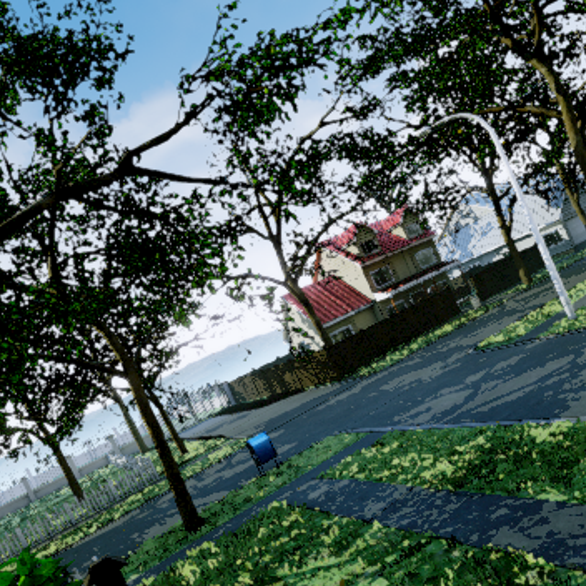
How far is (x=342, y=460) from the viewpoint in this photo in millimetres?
14321

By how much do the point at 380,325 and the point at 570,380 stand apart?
22.5 meters

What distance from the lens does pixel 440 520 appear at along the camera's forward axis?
26.6 ft

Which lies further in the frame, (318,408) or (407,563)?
(318,408)

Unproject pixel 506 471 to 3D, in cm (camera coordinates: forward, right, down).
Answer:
(874, 376, 316)

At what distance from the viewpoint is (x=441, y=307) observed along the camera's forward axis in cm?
3720

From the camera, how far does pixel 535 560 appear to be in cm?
587

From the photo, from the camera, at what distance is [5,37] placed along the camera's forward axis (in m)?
12.0

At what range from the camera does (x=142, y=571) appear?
13027mm

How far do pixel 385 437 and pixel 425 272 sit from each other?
29266mm

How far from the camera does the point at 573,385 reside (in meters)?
11.7

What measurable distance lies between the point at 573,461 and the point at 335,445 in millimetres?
9410

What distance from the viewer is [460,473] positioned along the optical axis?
9.57 metres

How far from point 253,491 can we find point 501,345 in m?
11.0

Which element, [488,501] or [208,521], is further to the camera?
[208,521]

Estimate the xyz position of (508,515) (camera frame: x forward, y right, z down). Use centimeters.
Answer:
(724, 316, 327)

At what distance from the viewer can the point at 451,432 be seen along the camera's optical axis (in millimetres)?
12538

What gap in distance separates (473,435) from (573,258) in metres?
32.8

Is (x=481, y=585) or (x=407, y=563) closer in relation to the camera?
(x=481, y=585)

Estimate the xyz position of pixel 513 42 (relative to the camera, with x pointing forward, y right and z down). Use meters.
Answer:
(27.57, 11.52, -12.86)

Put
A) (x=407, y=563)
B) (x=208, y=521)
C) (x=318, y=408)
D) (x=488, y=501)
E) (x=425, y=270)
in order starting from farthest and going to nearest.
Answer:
(x=425, y=270) > (x=318, y=408) > (x=208, y=521) > (x=488, y=501) > (x=407, y=563)

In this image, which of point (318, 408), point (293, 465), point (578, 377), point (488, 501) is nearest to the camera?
point (488, 501)

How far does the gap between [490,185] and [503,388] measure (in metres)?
25.8
